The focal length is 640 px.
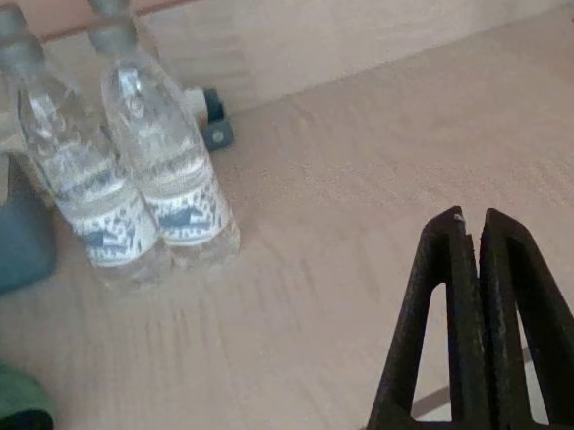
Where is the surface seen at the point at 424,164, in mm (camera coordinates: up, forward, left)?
(54, 671, -146)

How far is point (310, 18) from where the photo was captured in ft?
2.699

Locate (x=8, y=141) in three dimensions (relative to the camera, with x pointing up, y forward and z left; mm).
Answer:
(72, 718, 274)

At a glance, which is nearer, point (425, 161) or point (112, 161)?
point (112, 161)

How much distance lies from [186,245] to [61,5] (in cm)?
33.7

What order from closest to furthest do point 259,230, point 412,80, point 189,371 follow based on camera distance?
point 189,371
point 259,230
point 412,80

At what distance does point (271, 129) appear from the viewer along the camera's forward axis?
80.8 centimetres

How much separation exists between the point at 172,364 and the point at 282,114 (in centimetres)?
39.7

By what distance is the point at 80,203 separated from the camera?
552 millimetres

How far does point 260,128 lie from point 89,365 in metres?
0.369

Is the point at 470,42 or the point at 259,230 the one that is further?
the point at 470,42

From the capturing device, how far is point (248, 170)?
74.1 centimetres

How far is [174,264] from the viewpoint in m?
0.627

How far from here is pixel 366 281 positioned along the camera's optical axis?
1.805ft

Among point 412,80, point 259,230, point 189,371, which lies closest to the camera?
point 189,371

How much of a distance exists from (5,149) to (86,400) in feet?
1.003

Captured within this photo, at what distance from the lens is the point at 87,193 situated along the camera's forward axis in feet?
1.801

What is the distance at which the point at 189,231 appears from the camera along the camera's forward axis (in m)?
0.582

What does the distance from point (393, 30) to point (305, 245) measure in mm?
396

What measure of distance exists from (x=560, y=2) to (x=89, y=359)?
798 millimetres

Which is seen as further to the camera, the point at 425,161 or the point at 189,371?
the point at 425,161

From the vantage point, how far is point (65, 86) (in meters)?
0.525

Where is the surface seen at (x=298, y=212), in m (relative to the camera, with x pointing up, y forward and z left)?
(0.002, 0.656, -0.014)
